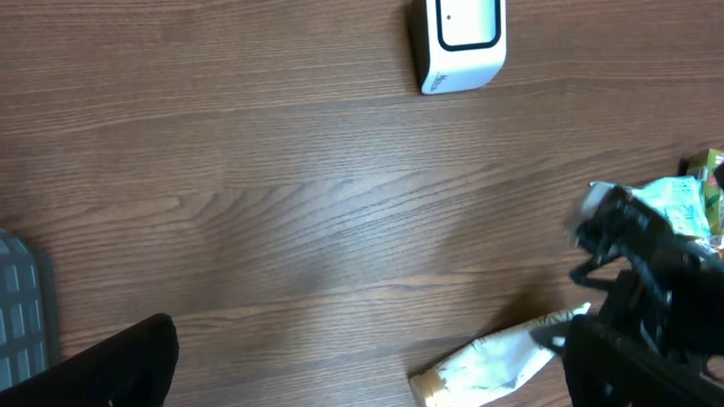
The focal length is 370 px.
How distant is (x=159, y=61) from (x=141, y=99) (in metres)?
0.046

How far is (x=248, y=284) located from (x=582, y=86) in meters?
0.481

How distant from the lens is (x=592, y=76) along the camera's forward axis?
1.577 feet

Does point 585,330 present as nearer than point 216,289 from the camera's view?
Yes

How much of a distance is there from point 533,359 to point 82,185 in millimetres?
503

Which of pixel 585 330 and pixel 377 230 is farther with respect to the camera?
pixel 377 230

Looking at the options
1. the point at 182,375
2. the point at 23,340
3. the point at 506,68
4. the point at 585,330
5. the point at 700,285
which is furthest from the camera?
the point at 506,68

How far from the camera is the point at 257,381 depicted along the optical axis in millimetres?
385

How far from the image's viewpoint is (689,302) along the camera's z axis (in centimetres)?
22.7

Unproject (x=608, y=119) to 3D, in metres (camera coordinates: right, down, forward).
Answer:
(0.324, -0.110, 0.478)

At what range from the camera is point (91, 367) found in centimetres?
6.8

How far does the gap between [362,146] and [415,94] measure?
9.2cm

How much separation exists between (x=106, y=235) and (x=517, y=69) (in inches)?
20.06

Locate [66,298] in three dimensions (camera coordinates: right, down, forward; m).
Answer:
(-0.295, 0.095, 0.366)

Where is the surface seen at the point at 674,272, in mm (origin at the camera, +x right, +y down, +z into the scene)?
(208, 46, 241)

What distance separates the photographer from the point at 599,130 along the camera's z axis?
1.558 feet

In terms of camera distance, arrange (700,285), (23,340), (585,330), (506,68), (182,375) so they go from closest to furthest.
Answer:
(585,330) → (700,285) → (23,340) → (182,375) → (506,68)

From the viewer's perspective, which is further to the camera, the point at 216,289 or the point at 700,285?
the point at 216,289

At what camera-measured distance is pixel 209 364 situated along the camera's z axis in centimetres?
38.0

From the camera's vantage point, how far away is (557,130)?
1.527ft

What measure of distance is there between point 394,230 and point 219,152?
21.1 cm

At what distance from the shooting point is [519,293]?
438mm

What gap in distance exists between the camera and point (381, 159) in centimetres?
42.7
